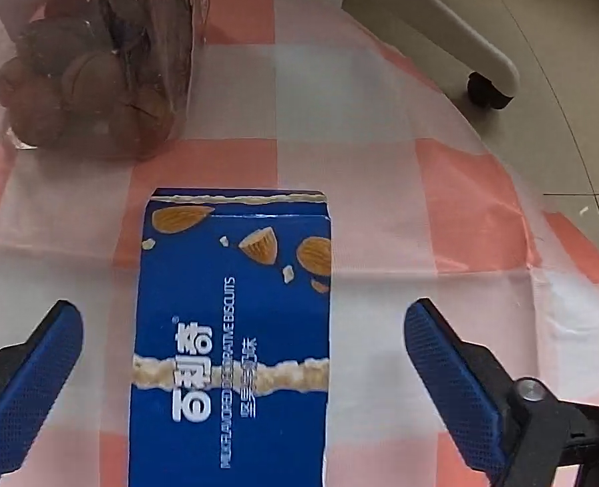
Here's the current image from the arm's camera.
[request] what is distance of the blue biscuit box at (233, 359) to the camera
A) 2.4 cm
B) 10.7 cm
C) 5.1 cm
[reply] B)
[request] what is distance of pixel (358, 395) to the camera
A) 8.5 cm
B) 5.6 cm
C) 12.7 cm
[reply] C)
[request] what is distance of pixel (587, 83) to the camera
A) 94.5 cm
B) 60.5 cm
[reply] B)
[request] what is distance of pixel (553, 337) to the camera
A) 20.5 cm
B) 46.7 cm
C) 13.6 cm
D) 31.0 cm
[reply] C)
[request] what is distance of pixel (217, 327) to the camera
A) 10.9 cm
B) 6.0 cm
[reply] A)
[request] what is distance of pixel (32, 256) to the camera
A) 12.7 cm
B) 26.3 cm
C) 54.4 cm
D) 6.2 cm
[reply] A)
